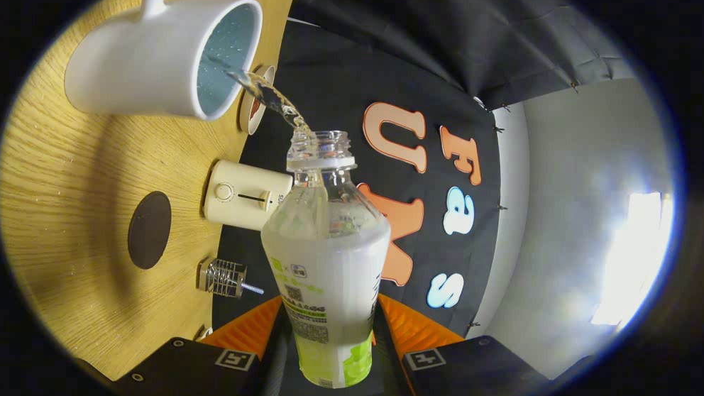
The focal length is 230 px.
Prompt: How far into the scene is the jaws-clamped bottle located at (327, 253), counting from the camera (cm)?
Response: 8.2

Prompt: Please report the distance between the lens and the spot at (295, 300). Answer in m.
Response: 0.096

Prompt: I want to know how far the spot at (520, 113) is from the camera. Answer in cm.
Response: 170.0

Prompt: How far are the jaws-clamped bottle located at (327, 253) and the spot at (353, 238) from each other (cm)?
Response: 1.2

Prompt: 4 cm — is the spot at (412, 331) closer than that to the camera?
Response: No.

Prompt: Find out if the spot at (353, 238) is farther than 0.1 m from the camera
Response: No.

